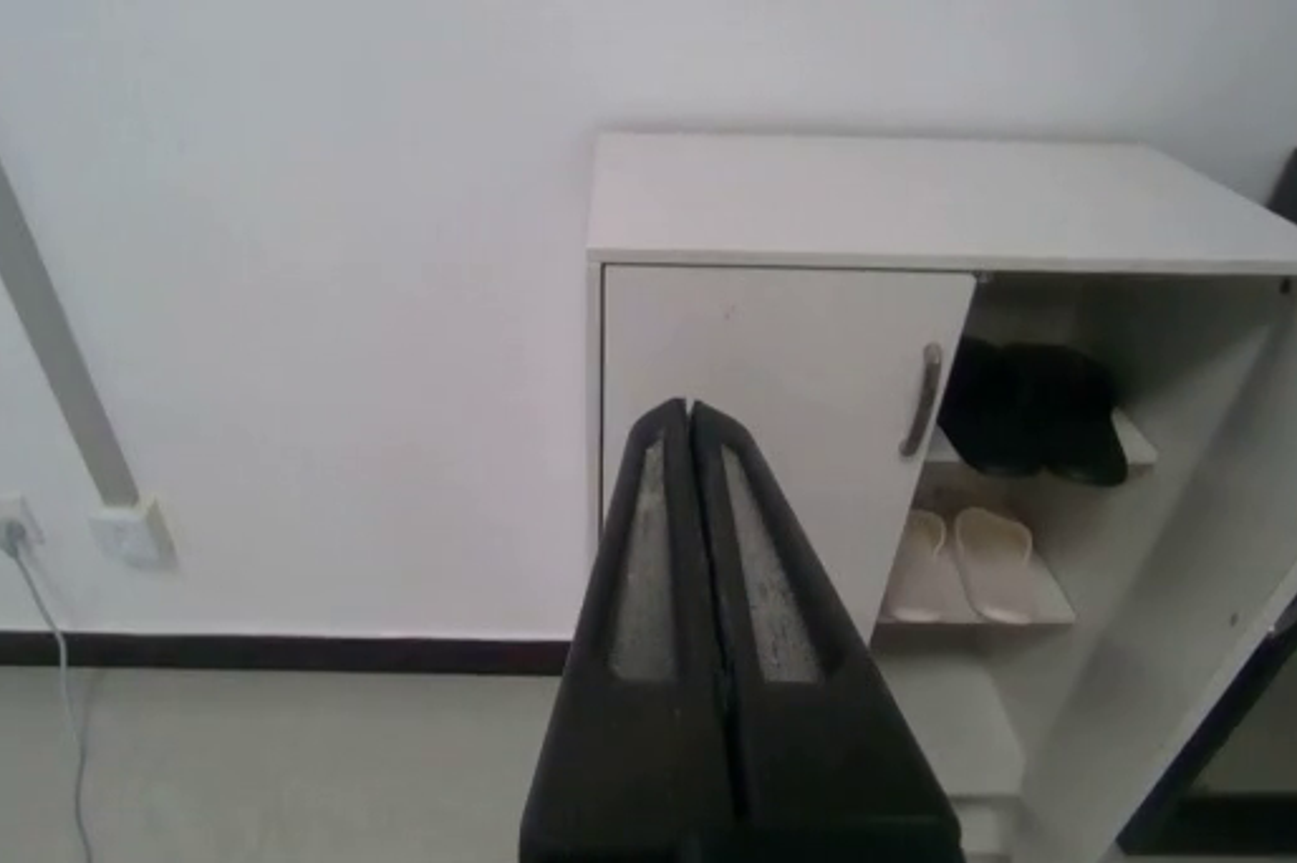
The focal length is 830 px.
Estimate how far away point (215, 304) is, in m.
0.761
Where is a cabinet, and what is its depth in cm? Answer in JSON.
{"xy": [952, 203], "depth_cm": 54.0}
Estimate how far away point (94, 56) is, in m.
0.639
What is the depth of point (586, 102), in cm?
66.2
